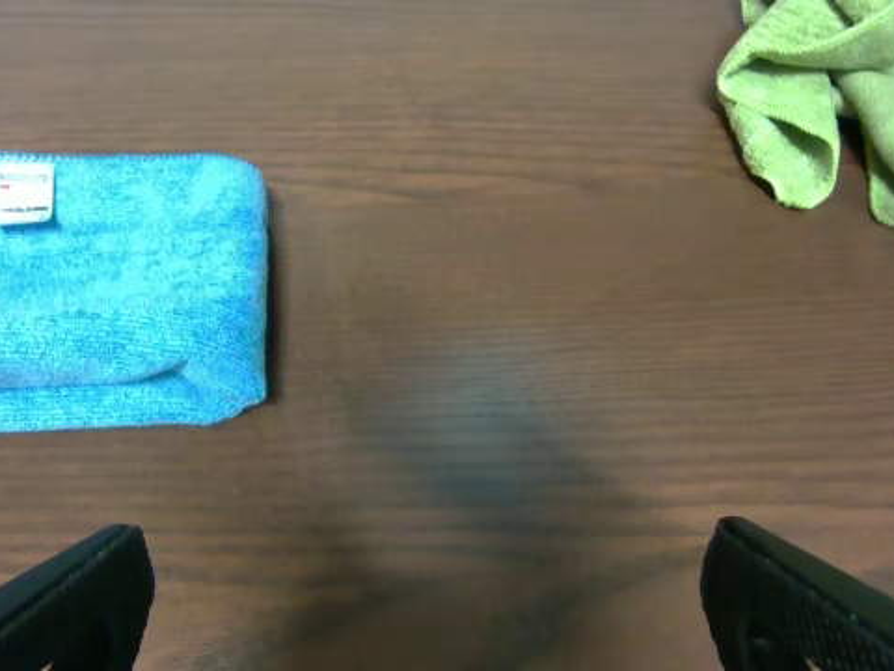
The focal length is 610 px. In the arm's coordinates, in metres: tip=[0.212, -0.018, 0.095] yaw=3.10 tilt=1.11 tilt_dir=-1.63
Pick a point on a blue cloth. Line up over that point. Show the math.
Blue cloth: at (73, 323)
Where the gripper would land: (401, 666)
Offset right in the picture ≈ -0.118 m
Offset up in the picture ≈ 0.100 m
Picture right, in the arm's axes = (cos(yaw), sin(yaw)) = (cos(3.10), sin(3.10)) = (-0.999, 0.042)
Picture up, in the arm's axes = (-sin(yaw), cos(yaw)) = (-0.042, -0.999)
Move = offset right × picture right + offset up × picture up = -0.118 × (-0.999, 0.042) + 0.100 × (-0.042, -0.999) = (0.114, -0.105) m
Goal = tip + move = (0.212, -0.018) + (0.114, -0.105) = (0.326, -0.123) m
Length of the move = √(0.114² + (-0.105)²) = 0.155 m
Lined up to begin with (within 0.02 m)? 0.155 ≥ 0.02, so no
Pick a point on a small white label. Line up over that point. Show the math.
Small white label: at (25, 179)
Where the gripper would land: (401, 666)
Offset right in the picture ≈ -0.160 m
Offset up in the picture ≈ 0.168 m
Picture right, in the arm's axes = (cos(yaw), sin(yaw)) = (cos(3.10), sin(3.10)) = (-0.999, 0.042)
Picture up, in the arm's axes = (-sin(yaw), cos(yaw)) = (-0.042, -0.999)
Move = offset right × picture right + offset up × picture up = -0.160 × (-0.999, 0.042) + 0.168 × (-0.042, -0.999) = (0.153, -0.175) m
Goal = tip + move = (0.212, -0.018) + (0.153, -0.175) = (0.365, -0.193) m
Length of the move = √(0.153² + (-0.175)²) = 0.232 m
Lined up to begin with (within 0.02 m)? 0.232 ≥ 0.02, so no
